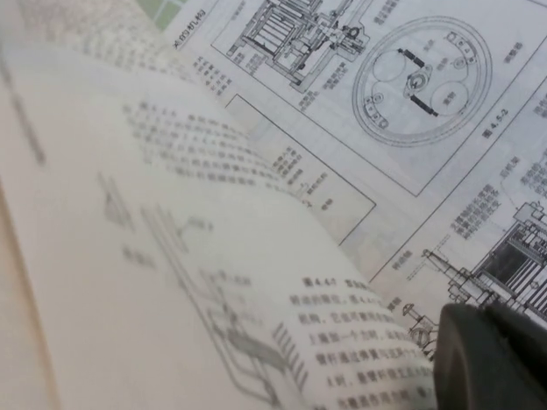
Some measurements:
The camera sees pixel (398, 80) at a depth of 19.9 cm.
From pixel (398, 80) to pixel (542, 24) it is 4.9 cm.
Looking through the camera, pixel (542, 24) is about 17.5 cm away.
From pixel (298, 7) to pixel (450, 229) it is 12.6 cm.
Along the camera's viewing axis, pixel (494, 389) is 7.7 cm out.
